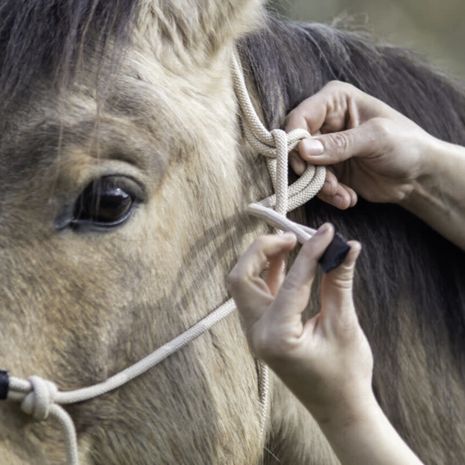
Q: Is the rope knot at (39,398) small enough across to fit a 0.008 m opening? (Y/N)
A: N
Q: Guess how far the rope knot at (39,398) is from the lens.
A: The rope knot at (39,398) sits about 0.683 m away.
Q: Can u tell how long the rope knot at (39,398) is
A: My estimate is 0.027 m.
